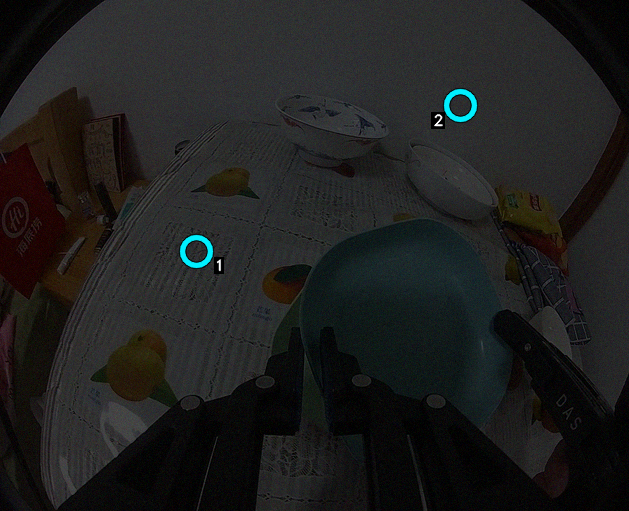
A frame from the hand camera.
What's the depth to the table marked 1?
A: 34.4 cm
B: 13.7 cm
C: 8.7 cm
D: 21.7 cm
D
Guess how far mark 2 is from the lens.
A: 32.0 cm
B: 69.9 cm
A
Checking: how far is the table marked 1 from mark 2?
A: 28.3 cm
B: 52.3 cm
B
